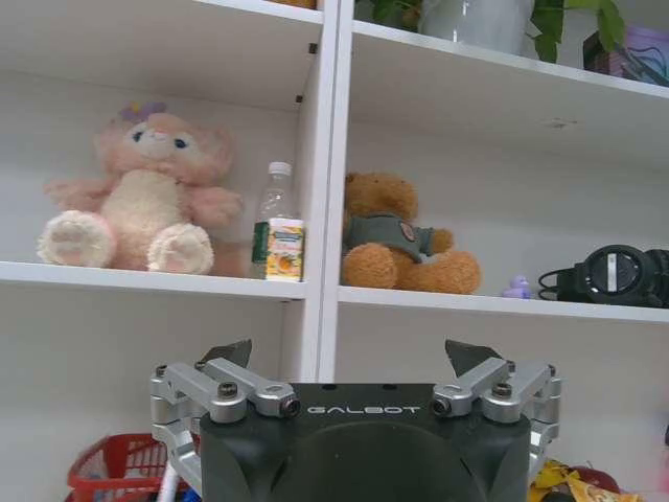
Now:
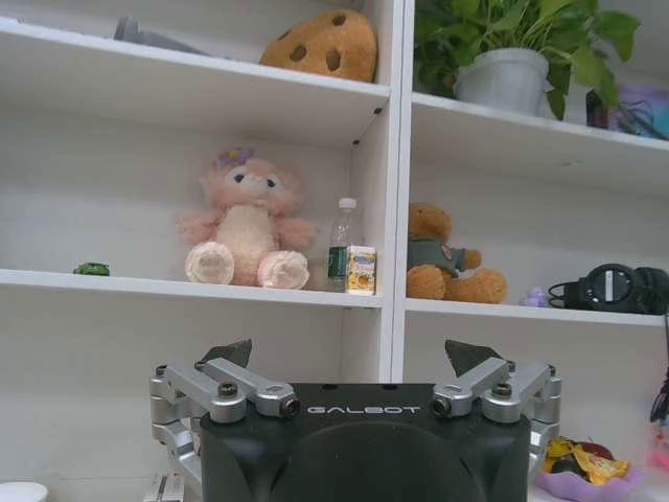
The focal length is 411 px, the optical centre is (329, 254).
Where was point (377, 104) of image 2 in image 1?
[311, 37]
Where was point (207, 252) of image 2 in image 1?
[62, 223]
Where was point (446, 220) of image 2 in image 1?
[407, 191]
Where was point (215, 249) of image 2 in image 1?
[75, 219]
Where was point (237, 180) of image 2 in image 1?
[136, 138]
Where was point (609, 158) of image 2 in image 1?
[612, 116]
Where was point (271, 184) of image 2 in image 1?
[181, 145]
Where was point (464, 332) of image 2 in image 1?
[436, 331]
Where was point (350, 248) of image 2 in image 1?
[270, 221]
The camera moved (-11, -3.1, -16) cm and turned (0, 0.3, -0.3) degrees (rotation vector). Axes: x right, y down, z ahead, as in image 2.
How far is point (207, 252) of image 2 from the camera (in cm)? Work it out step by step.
Same point in image 1: (62, 223)
Lens distortion: small
Without the rotation = (62, 223) rotated by (0, -0.3, 0.3) degrees = (59, 221)
Parallax in x = 59 − 207 = -148 px
Pixels from centre = 59 − 329 = -270 px
Depth = (focal length × move right − pixels from centre × move ahead) / parallax = (411 × (-11) − (-270) × (-16)) / (-148) = (-4521 − 4320) / (-148) = -8841 / (-148) = 59.7 cm
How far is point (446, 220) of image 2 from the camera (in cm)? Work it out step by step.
Same point in image 1: (407, 191)
Lens distortion: small
Without the rotation = (407, 191) rotated by (0, -0.3, 0.3) degrees = (405, 191)
Parallax in x = 405 − 446 = -41 px
Pixels from centre = 405 − 329 = 76 px
Depth = (focal length × move right − pixels from centre × move ahead) / parallax = (411 × (-11) − 76 × (-16)) / (-41) = (-4521 − (-1216)) / (-41) = -3305 / (-41) = 80.6 cm
